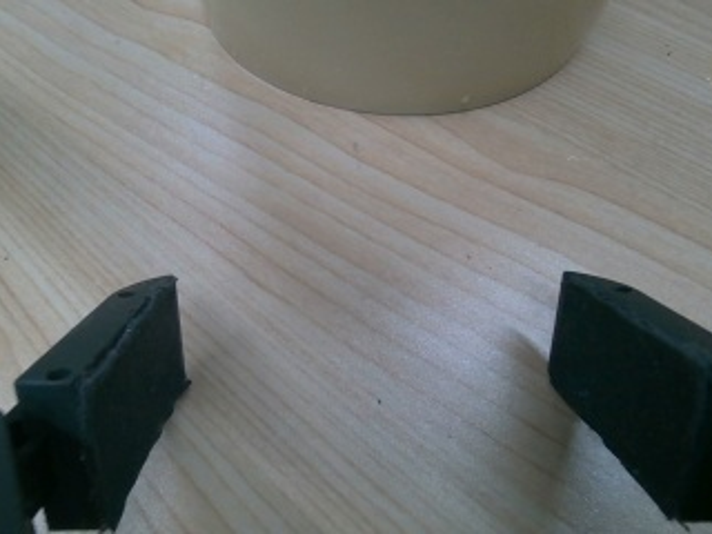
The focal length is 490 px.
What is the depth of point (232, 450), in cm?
9.5
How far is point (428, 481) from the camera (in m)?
0.092
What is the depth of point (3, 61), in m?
0.151
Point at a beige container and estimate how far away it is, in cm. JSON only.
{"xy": [381, 56], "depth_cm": 12.4}
